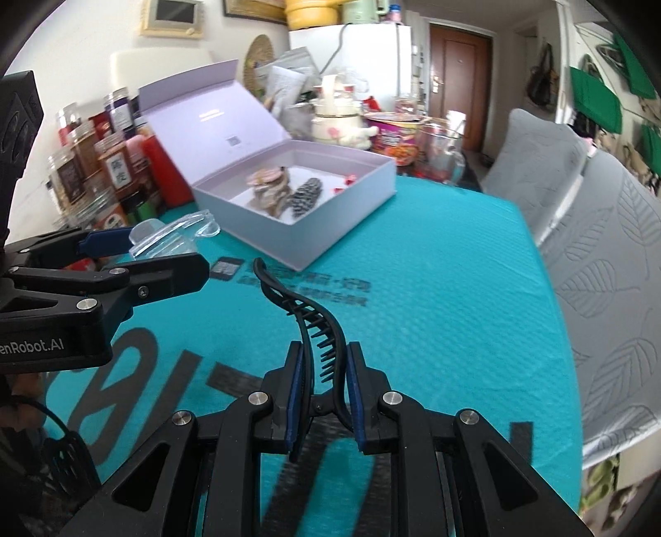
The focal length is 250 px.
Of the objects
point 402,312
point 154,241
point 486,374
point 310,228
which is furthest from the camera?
point 310,228

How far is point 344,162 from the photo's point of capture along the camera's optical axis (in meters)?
0.39

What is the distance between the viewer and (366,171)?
37.7cm

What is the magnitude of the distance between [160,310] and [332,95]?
0.41 meters

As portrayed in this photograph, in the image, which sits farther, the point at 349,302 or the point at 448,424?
the point at 349,302

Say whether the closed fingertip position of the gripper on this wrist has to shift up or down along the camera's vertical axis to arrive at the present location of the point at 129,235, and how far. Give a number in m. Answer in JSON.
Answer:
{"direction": "up", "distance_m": 0.068}

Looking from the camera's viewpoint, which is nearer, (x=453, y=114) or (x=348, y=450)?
(x=348, y=450)

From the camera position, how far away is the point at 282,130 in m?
0.42

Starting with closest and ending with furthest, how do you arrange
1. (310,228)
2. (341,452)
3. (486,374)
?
(341,452) < (486,374) < (310,228)

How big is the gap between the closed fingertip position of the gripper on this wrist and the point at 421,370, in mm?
95

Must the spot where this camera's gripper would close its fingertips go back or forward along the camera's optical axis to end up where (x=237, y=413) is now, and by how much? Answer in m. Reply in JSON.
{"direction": "back", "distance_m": 0.063}

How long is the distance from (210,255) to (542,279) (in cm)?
41.1

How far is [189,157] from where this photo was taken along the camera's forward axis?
330 mm

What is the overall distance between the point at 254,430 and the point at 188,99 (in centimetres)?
54.0

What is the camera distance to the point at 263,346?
0.20 metres

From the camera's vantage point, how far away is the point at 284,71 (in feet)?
1.57

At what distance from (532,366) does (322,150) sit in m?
0.44

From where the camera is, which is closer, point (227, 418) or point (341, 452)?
point (227, 418)

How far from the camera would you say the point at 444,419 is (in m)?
0.07

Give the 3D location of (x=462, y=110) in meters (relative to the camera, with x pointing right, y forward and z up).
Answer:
(1.949, 2.620, 2.445)

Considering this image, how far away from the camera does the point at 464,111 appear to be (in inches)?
102.83

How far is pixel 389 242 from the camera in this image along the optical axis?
29.1 centimetres

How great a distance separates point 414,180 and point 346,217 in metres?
0.19

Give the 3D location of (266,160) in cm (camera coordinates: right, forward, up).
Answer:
(-10.5, 41.3, 21.8)

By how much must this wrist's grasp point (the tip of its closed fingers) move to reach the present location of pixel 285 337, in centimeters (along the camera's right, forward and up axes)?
(-3.4, 8.1, -1.1)

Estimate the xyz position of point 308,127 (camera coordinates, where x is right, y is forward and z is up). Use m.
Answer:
(-0.032, 0.431, 0.301)

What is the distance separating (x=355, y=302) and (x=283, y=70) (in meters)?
0.63
